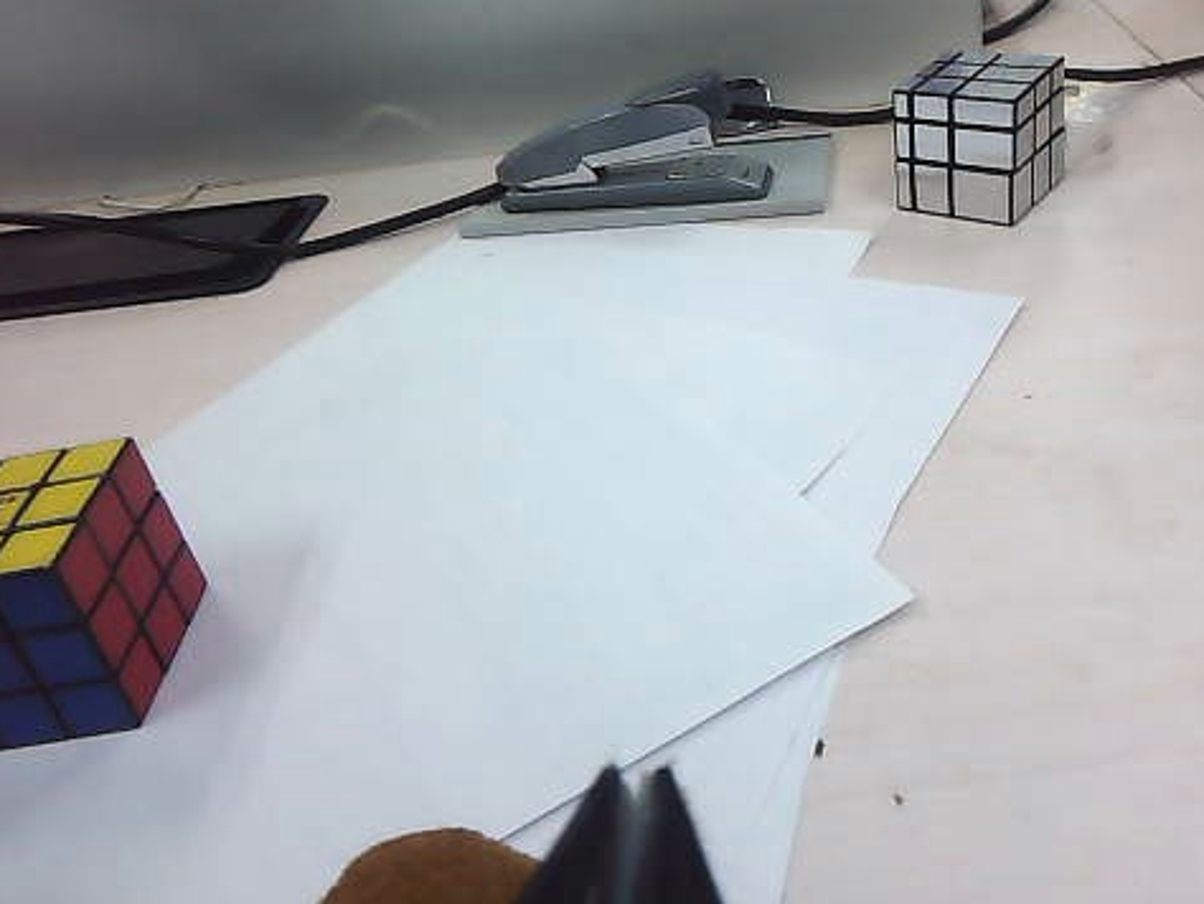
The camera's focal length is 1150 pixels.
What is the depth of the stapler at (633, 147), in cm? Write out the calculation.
Actual size ≈ 5.0 cm
Endpoints: (631, 99), (637, 206)
Size in the image = √((637 − 631)² + (206 − 99)²) = 107 px
Depth = focal length × actual size ÷ size in the image = 1150 × 5.0 ÷ 107 = 53.7 cm
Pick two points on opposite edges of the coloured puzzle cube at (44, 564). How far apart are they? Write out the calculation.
Actual size ≈ 7.9 cm
Endpoints: (26, 454), (73, 737)
Size in the image = √((73 − 26)² + (737 − 454)²) = 287 px
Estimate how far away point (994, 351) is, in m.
0.416
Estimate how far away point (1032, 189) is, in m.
0.507
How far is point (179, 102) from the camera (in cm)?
66.0
